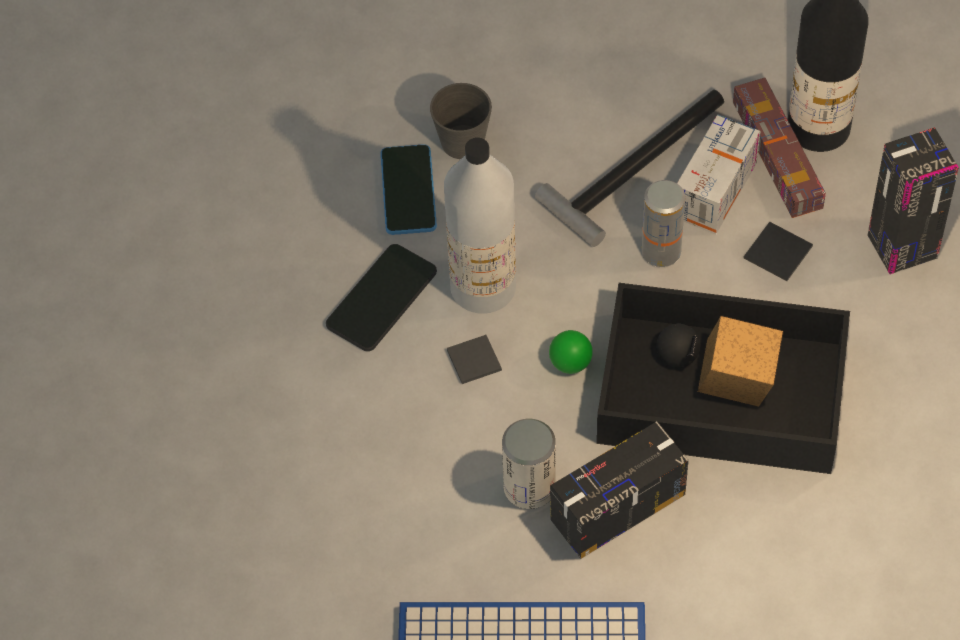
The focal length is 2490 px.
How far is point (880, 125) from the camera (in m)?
3.446
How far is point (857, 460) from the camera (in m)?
3.164
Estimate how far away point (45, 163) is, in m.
3.447
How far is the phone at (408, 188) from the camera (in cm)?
338.6
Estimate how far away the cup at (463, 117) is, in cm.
360.6
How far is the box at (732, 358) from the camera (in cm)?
314.7
